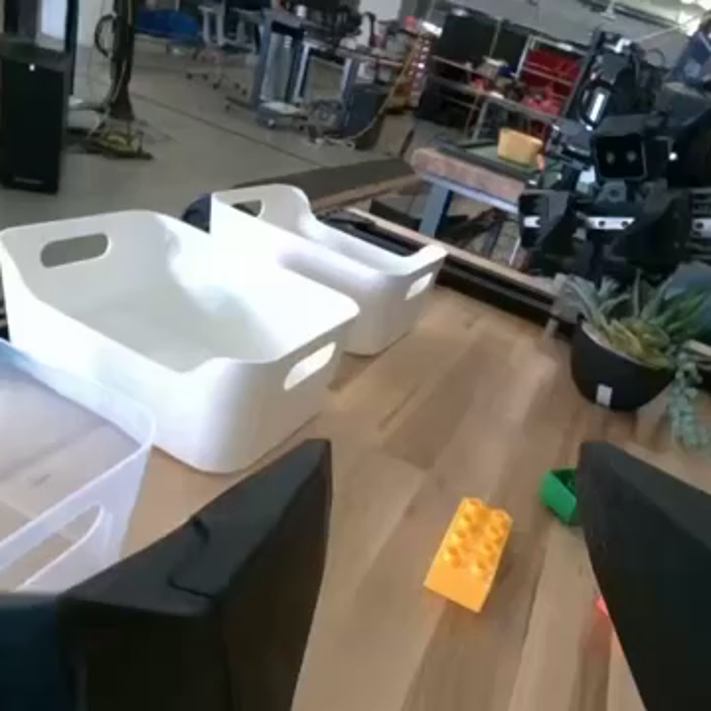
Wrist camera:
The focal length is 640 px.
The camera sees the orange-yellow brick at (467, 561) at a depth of 0.327 m.
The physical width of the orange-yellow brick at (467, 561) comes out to 0.030 m.
